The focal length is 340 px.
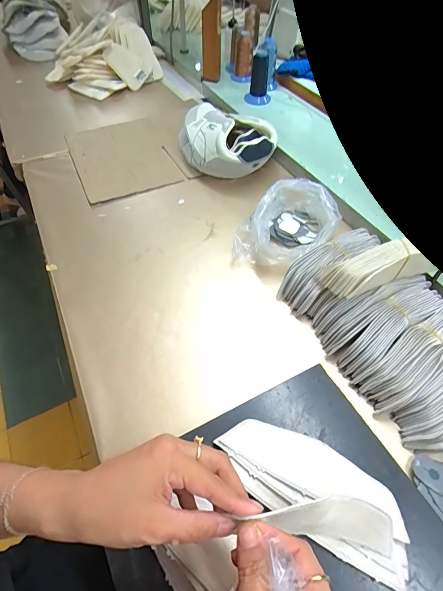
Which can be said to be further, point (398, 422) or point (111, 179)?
point (111, 179)

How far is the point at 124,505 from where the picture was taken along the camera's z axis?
0.219 meters

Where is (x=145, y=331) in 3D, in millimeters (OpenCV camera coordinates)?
(-111, 52, 493)

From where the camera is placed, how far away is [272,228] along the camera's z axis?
60.8cm

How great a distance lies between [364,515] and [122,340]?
1.161ft

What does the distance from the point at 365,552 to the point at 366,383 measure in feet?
0.590

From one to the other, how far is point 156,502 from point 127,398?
0.232m

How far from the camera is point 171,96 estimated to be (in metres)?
0.959

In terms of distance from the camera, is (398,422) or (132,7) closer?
(398,422)

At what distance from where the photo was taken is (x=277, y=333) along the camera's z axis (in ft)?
1.650

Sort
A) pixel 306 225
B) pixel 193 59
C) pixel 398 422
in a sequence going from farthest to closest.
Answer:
pixel 193 59, pixel 306 225, pixel 398 422

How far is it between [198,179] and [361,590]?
0.691 m

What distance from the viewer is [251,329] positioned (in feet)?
1.673

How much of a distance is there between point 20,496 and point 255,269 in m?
0.432

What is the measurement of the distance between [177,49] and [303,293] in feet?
3.434

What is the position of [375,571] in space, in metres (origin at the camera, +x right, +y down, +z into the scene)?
(0.140, 0.251, 0.308)

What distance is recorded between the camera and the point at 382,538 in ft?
1.016

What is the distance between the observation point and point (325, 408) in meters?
0.408

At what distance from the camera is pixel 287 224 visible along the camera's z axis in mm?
623

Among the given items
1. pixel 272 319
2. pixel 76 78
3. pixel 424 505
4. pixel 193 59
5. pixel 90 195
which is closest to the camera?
pixel 424 505

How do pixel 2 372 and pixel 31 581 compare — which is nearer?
pixel 31 581

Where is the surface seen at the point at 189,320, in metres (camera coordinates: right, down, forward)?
(-0.049, 0.038, 0.514)

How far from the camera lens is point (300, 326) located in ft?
1.670
